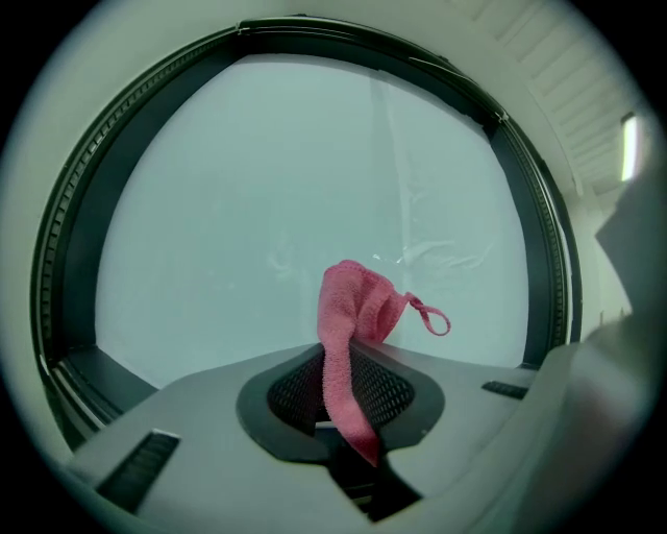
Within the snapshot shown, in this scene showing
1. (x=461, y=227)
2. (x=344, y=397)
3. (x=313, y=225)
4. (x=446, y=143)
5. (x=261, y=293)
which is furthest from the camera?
(x=446, y=143)

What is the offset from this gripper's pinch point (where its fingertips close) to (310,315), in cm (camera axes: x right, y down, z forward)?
(-2.9, -0.9, 2.3)

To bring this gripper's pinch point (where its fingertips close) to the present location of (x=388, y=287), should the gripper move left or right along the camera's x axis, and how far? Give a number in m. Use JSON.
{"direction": "right", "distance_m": 0.031}

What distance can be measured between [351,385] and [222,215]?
0.186 meters

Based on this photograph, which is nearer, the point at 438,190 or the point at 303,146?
the point at 303,146

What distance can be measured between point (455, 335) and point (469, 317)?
36 millimetres

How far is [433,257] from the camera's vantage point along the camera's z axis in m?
0.169

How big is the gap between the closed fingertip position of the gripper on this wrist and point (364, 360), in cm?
3.1

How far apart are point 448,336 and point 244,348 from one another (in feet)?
0.719

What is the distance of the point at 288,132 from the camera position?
165 millimetres

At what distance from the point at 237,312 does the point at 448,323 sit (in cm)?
22.5

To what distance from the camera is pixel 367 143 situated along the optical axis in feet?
0.605

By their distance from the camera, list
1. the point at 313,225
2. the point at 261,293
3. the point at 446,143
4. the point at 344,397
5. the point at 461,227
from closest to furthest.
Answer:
the point at 344,397 → the point at 261,293 → the point at 313,225 → the point at 461,227 → the point at 446,143

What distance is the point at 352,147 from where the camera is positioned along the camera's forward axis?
0.178 metres

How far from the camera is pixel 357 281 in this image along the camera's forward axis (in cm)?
10.8

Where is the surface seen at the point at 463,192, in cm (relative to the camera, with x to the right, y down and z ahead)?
(21.9, -12.2, 20.9)

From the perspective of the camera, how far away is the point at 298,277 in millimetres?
137

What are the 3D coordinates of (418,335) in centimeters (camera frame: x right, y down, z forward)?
(9.0, 7.6, 14.7)

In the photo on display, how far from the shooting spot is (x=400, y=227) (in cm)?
16.7

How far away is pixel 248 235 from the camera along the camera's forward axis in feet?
0.444

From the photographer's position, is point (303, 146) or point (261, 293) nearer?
point (261, 293)

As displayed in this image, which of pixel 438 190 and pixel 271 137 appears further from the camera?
pixel 438 190

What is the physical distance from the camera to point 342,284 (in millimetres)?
104

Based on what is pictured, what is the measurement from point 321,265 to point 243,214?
9.2cm

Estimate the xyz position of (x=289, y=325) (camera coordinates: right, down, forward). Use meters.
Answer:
(-0.039, 0.053, 0.128)

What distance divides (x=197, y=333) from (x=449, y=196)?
35.4cm

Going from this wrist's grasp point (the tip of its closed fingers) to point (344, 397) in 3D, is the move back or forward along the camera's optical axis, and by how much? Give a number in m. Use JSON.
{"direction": "back", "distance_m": 0.019}
